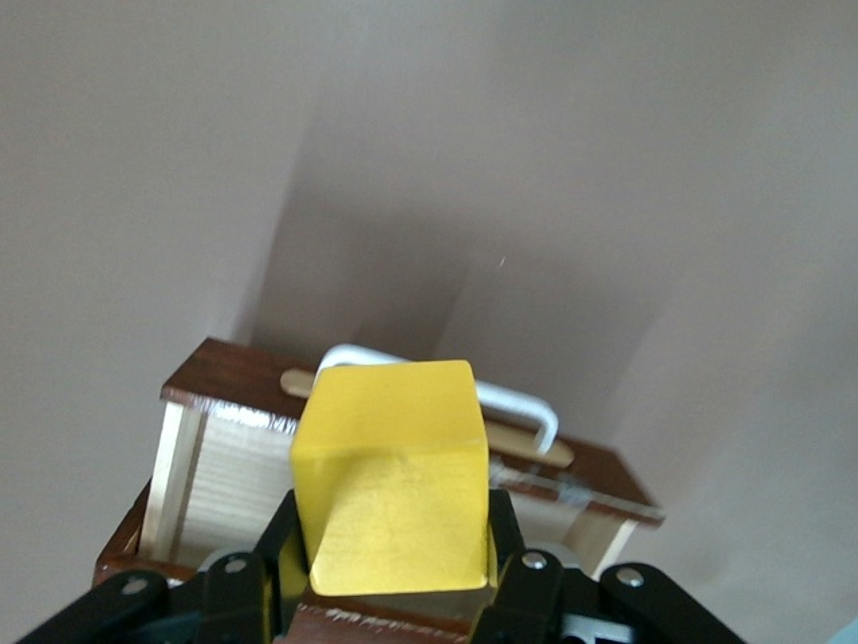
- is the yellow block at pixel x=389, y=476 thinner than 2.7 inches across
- yes
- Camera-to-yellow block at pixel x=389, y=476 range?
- 5.0 inches
